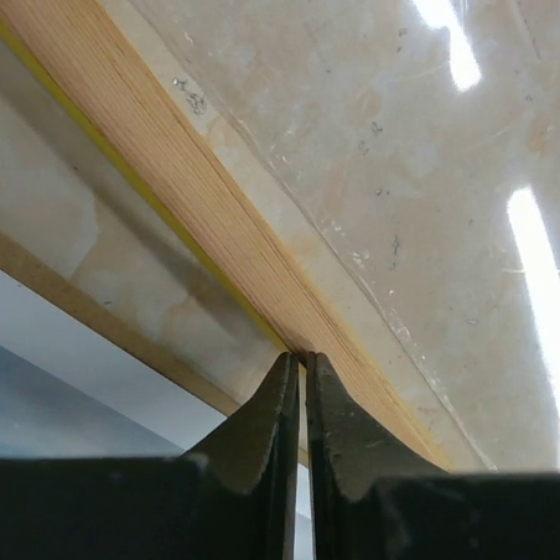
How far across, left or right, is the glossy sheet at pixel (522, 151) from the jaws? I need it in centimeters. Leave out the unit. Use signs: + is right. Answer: +8.0
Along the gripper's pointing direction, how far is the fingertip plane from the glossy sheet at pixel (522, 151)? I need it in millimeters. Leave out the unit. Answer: 85
